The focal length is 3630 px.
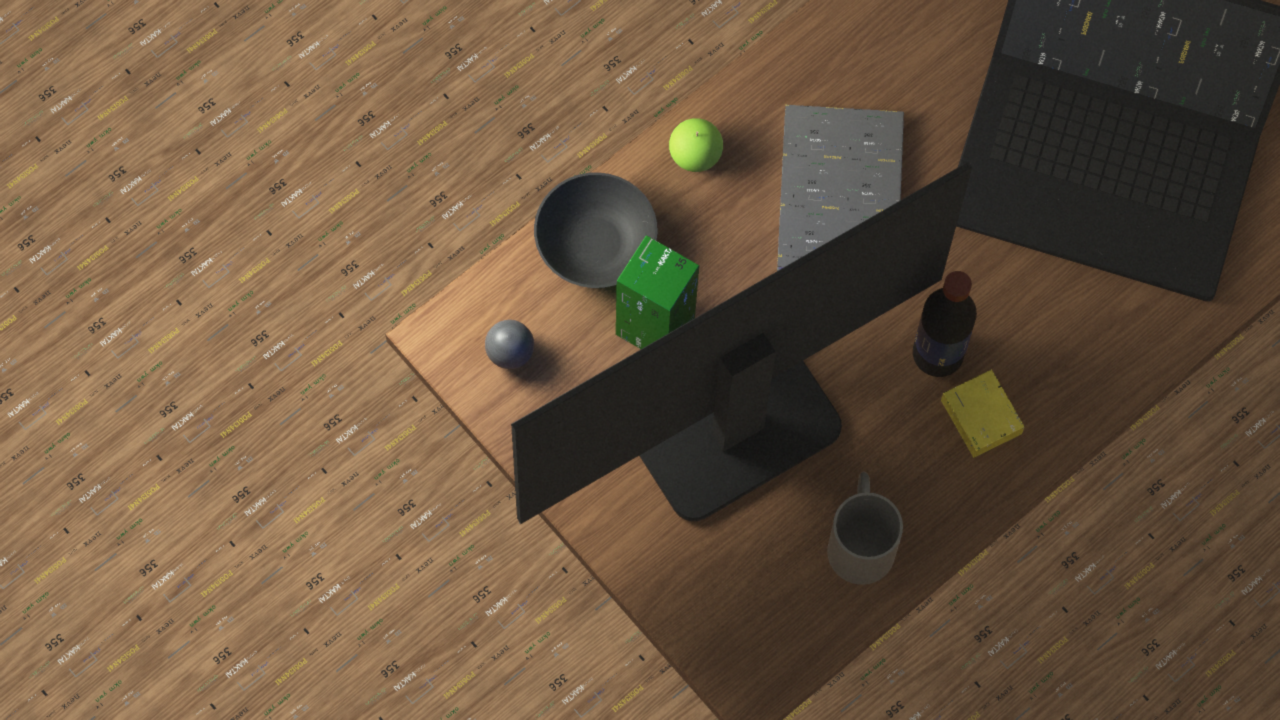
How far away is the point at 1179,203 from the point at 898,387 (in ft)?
1.31

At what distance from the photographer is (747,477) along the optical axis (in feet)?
13.50

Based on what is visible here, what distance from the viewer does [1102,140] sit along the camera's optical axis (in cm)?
425.1

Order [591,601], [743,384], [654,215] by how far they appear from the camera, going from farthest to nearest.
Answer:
1. [591,601]
2. [654,215]
3. [743,384]

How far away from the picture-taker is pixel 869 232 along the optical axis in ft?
12.42

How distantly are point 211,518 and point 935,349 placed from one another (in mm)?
1286

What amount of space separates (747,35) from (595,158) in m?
0.29

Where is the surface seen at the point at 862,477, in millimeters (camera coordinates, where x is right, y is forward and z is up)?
(248, 4036, -131)

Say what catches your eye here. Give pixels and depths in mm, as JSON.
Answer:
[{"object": "book", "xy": [835, 173], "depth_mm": 4231}, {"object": "mug", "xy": [864, 536], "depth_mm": 4100}]

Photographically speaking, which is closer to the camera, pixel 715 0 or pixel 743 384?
pixel 743 384

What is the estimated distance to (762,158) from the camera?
425.1cm

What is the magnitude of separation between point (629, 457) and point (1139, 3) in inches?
31.13

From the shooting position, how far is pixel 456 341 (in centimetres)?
417.2

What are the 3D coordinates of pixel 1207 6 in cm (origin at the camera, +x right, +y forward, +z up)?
(64.6, 413.0, 40.3)

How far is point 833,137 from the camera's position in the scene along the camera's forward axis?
4.25 metres

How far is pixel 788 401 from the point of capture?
13.597 ft

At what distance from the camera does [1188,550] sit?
4959 mm

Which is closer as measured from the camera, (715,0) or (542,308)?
(542,308)
